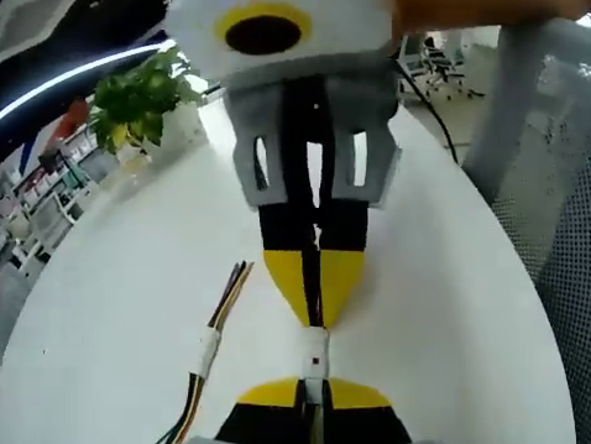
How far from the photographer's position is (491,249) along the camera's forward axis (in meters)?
0.14

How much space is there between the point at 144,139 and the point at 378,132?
24.72 inches

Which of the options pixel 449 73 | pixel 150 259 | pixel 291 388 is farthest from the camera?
pixel 449 73

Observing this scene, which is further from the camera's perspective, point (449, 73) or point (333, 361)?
point (449, 73)

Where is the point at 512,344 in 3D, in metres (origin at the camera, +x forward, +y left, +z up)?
(0.087, -0.109, -0.058)

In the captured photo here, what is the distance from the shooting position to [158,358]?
0.526ft

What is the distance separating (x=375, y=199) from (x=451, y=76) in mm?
3896

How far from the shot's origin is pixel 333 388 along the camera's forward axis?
87 mm

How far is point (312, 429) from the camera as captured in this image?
0.305 ft

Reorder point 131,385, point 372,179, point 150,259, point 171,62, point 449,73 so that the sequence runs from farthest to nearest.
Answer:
point 449,73 > point 171,62 > point 150,259 > point 131,385 > point 372,179

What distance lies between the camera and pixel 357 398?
77mm

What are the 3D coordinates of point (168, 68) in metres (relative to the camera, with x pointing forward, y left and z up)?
(0.510, 0.315, 0.388)

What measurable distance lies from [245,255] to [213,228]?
74 mm

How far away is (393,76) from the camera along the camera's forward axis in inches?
3.86

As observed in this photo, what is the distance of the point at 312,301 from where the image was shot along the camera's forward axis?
131 mm

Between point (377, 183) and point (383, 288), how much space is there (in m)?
0.07

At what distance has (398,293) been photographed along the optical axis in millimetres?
139

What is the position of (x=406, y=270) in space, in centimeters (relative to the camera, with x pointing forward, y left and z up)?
(14.9, -6.8, -2.9)

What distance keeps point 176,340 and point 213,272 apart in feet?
0.22

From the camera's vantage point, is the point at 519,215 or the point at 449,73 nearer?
the point at 519,215

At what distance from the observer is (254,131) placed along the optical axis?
0.402ft

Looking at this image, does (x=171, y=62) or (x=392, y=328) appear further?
(x=171, y=62)

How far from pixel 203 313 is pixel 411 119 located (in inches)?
13.99
